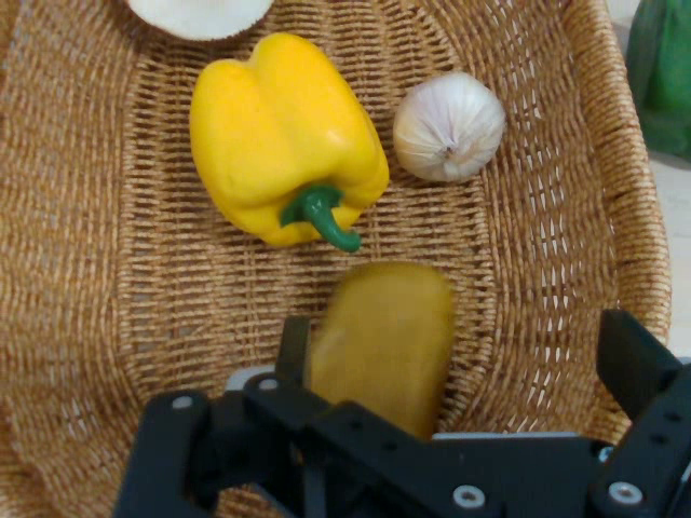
the yellow bell pepper at x=281, y=140 depth (from camera) ... 24.9 cm.
the garlic bulb at x=448, y=124 distance from lens ... 27.9 cm.
the spot at x=45, y=380 distance from lens ... 26.6 cm.
distance the spot at x=13, y=299 to the potato at x=383, y=341 ... 15.0 cm.
camera range to the potato at x=383, y=341 ... 26.2 cm.
farther from lens, the spot at x=647, y=323 or the spot at x=13, y=299 ... The spot at x=13, y=299.
distant one of the spot at x=659, y=466, the spot at x=658, y=203 ... The spot at x=658, y=203.
the spot at x=499, y=426 z-depth ... 27.0 cm.
